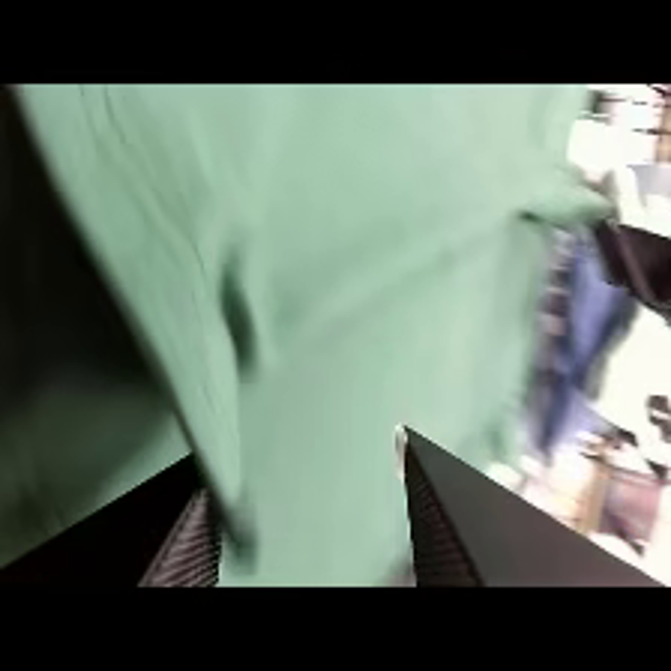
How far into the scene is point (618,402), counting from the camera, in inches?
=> 36.3
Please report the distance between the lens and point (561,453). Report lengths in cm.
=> 103.0
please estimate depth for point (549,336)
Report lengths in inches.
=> 36.4
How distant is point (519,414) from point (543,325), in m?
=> 0.136
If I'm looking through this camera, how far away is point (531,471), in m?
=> 0.993
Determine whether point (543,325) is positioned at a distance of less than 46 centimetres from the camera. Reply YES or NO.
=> NO
